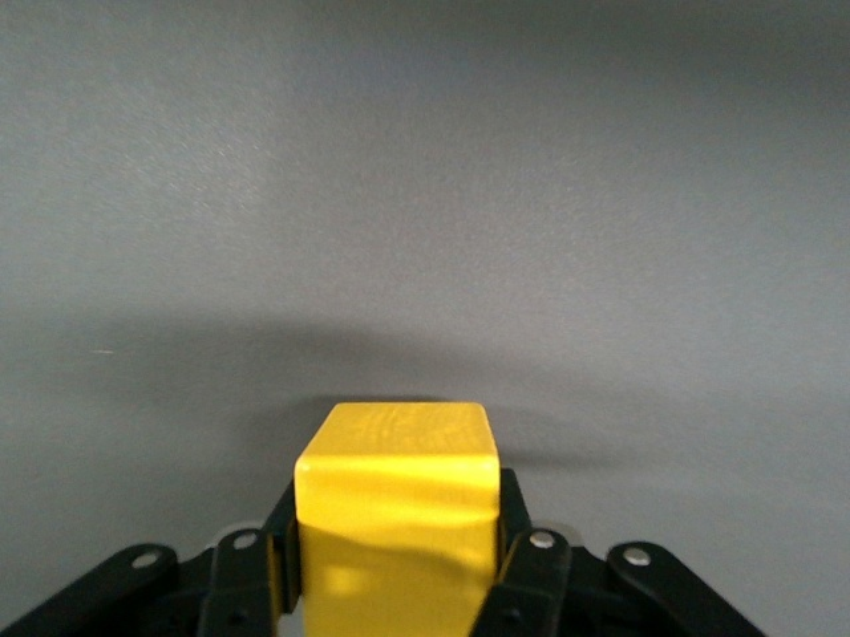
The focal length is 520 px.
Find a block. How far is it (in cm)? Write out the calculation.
Position in the image: (396, 478)
Endpoints: (299, 520), (497, 520)
Span in pixels = 497 - 299 = 198 px
Real span ≈ 4.7 cm
Depth = focal length × real span / span in pixels = 520 × 4.7 / 198 = 12.3 cm
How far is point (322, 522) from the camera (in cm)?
12.0
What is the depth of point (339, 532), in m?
0.12
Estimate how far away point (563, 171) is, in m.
0.19
